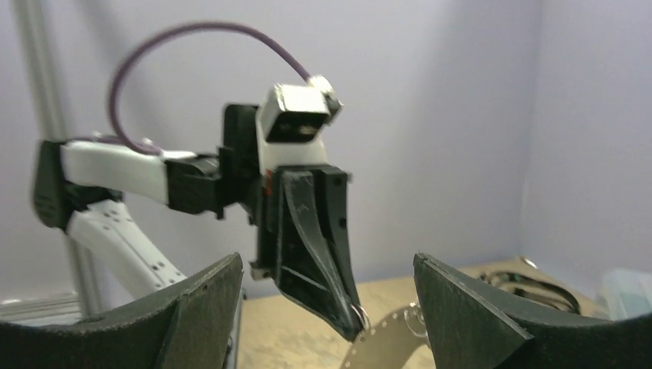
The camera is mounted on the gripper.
- Quick one: depth of point <220, 203>?
Options: 3.6 cm | 16.3 cm | 7.6 cm | 35.0 cm
- 35.0 cm
- Quick one: depth of point <315, 125>?
Options: 12.4 cm | 25.1 cm
- 25.1 cm
- Quick one: depth of point <70, 172>?
Options: 43.0 cm | 81.0 cm | 22.8 cm | 12.1 cm
- 43.0 cm
- Quick one: depth of point <551, 53>?
Options: 253.0 cm | 77.0 cm | 114.5 cm | 170.2 cm
- 77.0 cm
- Quick one: depth of point <161, 170>?
Options: 21.8 cm | 36.8 cm
- 36.8 cm
